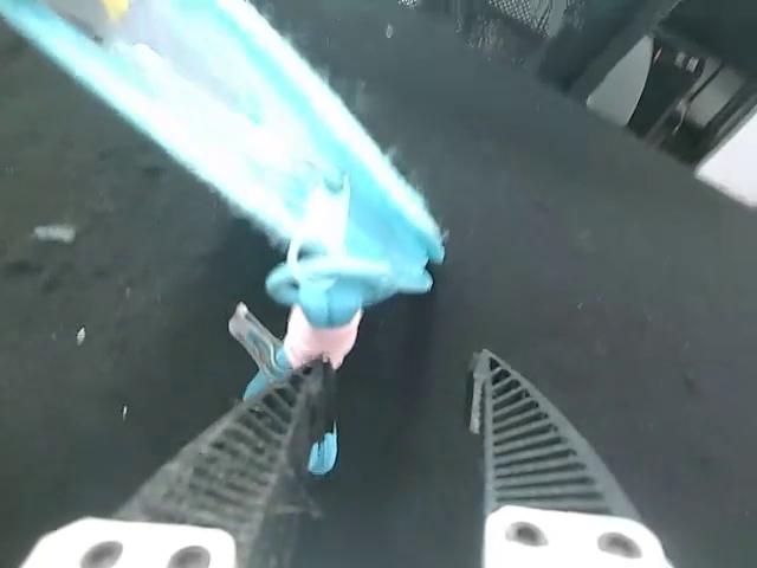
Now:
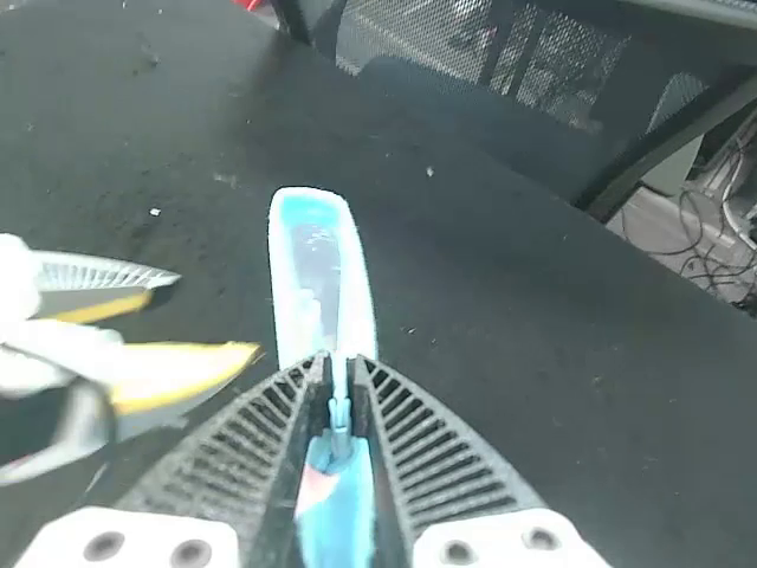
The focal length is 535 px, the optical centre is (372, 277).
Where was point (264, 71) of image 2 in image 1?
out of view
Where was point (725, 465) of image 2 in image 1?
[740, 330]
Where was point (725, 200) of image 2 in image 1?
hidden
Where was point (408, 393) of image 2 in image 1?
on the gripper
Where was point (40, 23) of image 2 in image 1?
out of view
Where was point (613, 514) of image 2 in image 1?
[626, 371]
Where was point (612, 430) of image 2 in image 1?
[615, 285]
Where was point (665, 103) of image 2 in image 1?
out of view
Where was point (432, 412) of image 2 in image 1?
on the gripper
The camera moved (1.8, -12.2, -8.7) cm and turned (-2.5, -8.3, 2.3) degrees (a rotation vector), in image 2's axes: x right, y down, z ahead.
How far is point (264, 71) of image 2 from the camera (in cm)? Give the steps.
Same point in image 1: out of view, so can't triangulate
Estimated depth ≈ 54.6 cm
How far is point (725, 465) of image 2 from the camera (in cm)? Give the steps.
Same point in image 1: (740, 330)
Lens distortion: small
Without the rotation = (740, 330) rotated by (2.5, 8.3, -2.3) degrees = (868, 293)
Parallax in y = 293 − 465 = -172 px
Pixels from centre = 293 − 277 = 16 px
Depth = (focal length × move down − pixels from centre × move ahead) ÷ parallax = (535 × (-12.2) − 16 × (-8.7)) ÷ (-172) = (-6527 − (-139.2)) ÷ (-172) = -6387.8 ÷ (-172) = 37.1 cm
